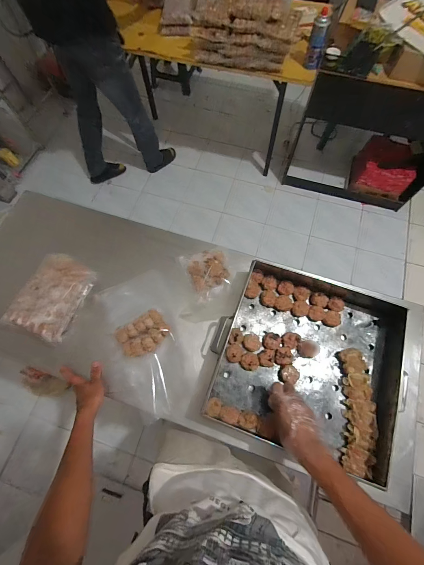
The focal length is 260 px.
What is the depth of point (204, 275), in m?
0.72
